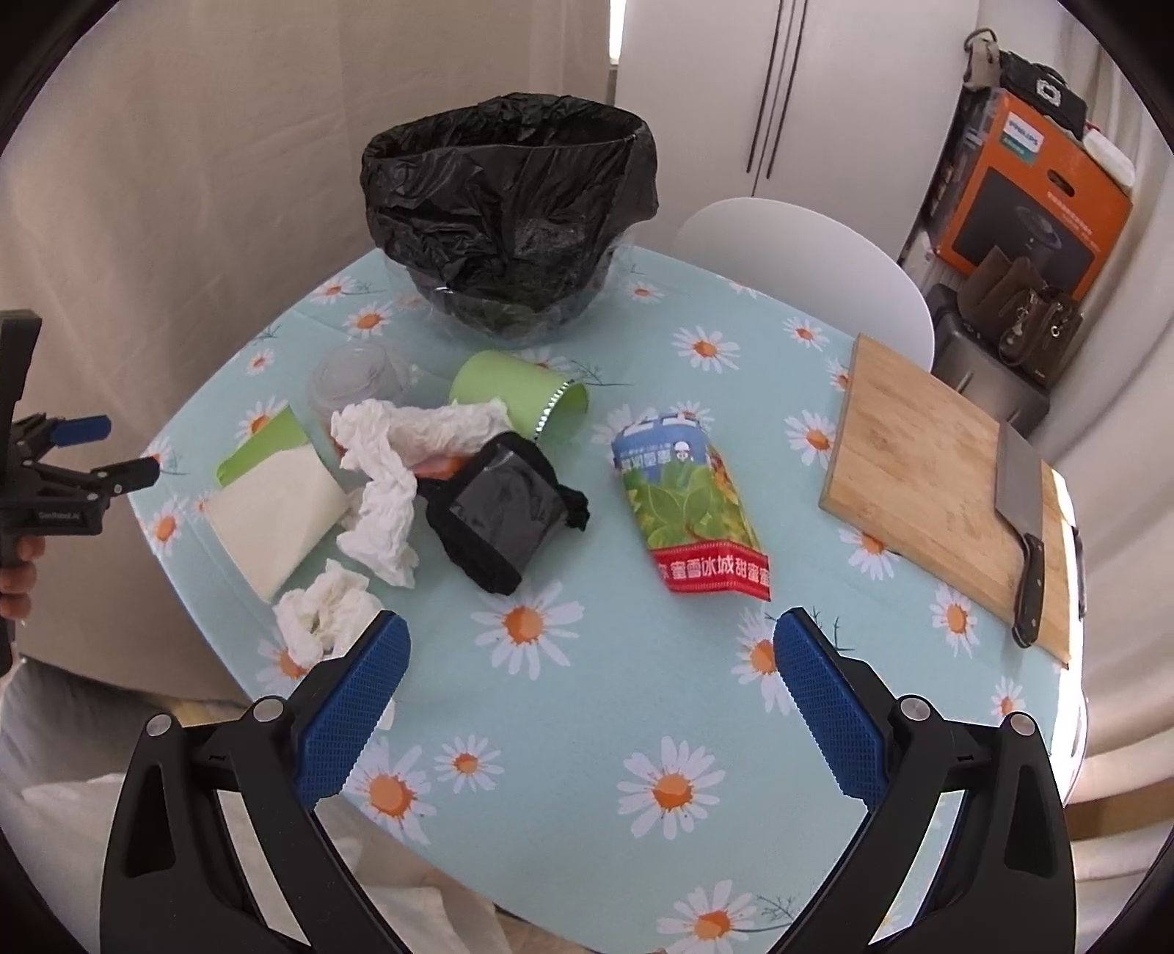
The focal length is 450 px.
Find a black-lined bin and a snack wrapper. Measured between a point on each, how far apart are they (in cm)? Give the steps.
Black-lined bin: pixel (507, 213), depth ≈ 24.9 cm
Snack wrapper: pixel (690, 514), depth ≈ 25.7 cm
Difference in the image plane ≈ 22.1 cm
Depth difference = 25.7 - 24.9 = 0.8 cm
Straight-line distance = √(difference in the image plane² + depth difference²) = √(22.1² + 0.8²) = 22.1 cm
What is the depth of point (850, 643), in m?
0.254
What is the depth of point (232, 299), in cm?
49.1
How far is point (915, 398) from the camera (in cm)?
36.1
